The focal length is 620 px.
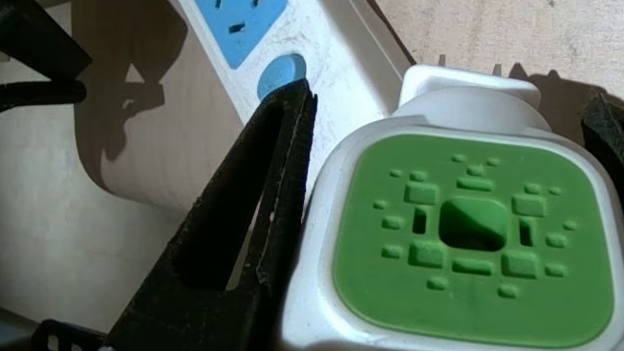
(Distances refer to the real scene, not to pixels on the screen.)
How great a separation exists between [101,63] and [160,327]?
0.286 metres

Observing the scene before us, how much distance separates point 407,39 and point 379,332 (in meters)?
0.139

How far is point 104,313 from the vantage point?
2724 mm

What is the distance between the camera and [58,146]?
117.61 inches

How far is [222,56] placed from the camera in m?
0.222

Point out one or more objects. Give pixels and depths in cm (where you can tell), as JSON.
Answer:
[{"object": "round blue button", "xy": [281, 72]}, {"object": "green cap", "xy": [470, 241], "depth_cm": 8.3}]

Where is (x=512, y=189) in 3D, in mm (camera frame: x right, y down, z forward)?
(28, 2, 82)

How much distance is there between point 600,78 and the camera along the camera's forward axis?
15.1 centimetres

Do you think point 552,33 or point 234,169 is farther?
point 552,33

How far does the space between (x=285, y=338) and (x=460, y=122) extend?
4.4 cm

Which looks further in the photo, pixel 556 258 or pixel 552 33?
pixel 552 33

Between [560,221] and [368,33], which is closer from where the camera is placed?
[560,221]

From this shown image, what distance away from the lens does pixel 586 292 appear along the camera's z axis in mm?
71

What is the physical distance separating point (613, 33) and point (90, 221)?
285.9 centimetres

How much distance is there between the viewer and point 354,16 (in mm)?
185

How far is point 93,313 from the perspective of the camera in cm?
282.5

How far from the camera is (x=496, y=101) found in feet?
0.326

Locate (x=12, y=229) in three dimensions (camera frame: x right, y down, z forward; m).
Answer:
(-1.559, 0.274, 3.497)
